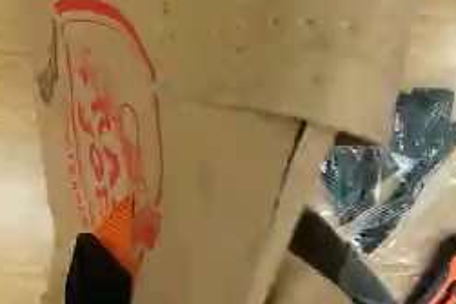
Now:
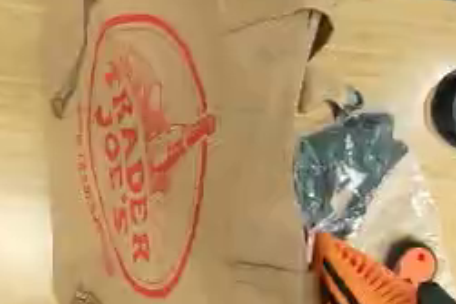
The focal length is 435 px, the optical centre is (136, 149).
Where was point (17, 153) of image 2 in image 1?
[5, 134]
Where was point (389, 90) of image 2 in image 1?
[452, 59]
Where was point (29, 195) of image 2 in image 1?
[21, 183]
